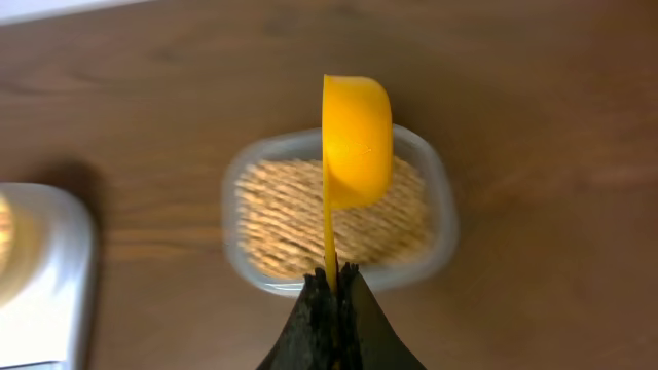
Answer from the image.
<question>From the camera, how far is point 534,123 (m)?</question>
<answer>Looks like 0.336 m.</answer>
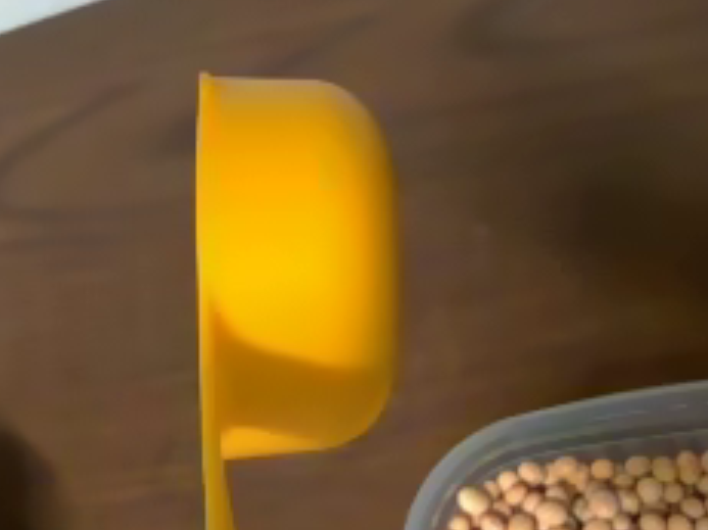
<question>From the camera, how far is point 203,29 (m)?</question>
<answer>Looks like 0.483 m.</answer>
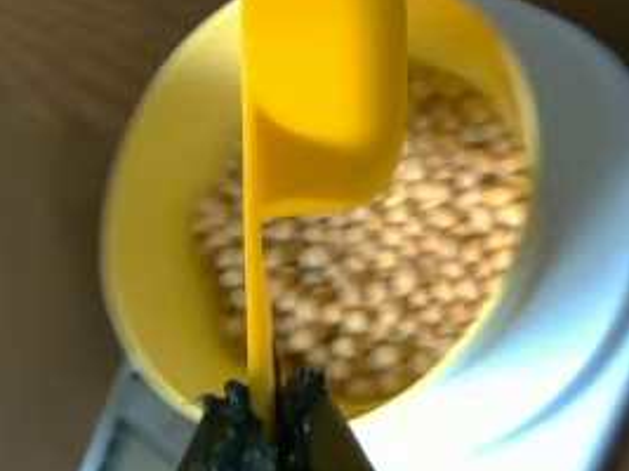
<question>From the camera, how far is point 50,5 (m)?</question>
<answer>Looks like 0.400 m.</answer>
